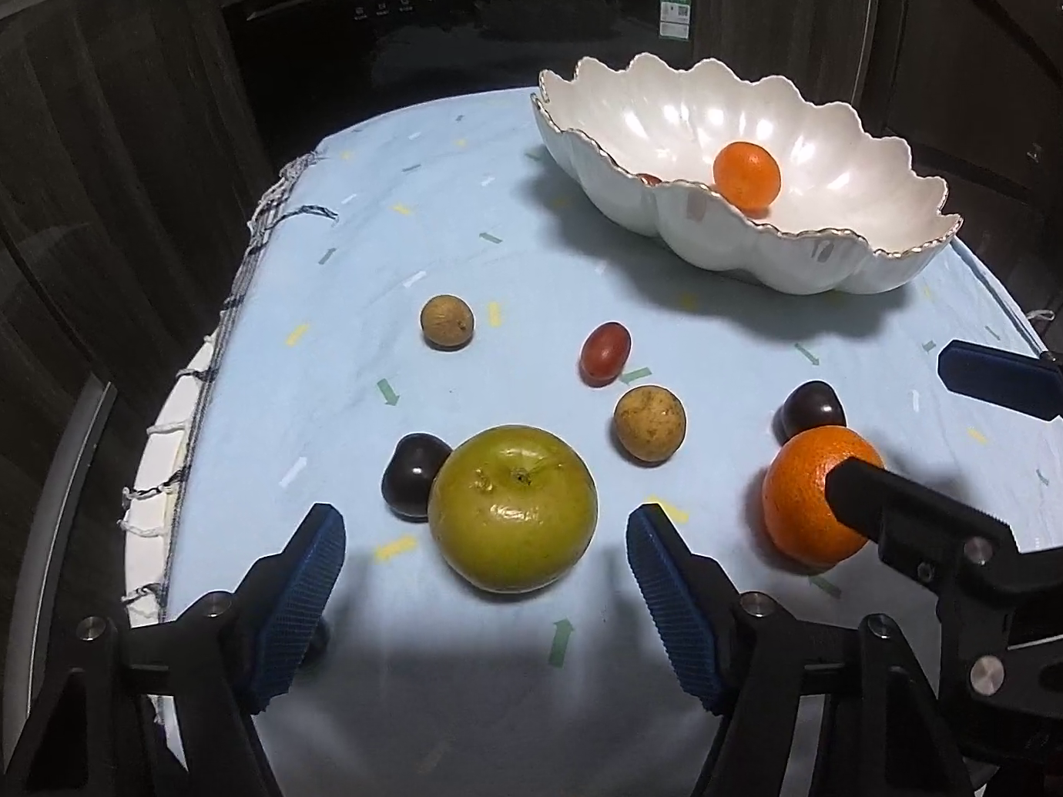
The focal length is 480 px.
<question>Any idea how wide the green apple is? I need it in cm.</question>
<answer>My estimate is 4.6 cm.</answer>
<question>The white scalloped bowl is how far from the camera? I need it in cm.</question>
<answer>Estimated at 28.9 cm.</answer>
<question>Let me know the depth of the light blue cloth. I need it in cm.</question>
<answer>It's roughly 11.1 cm from the lens.</answer>
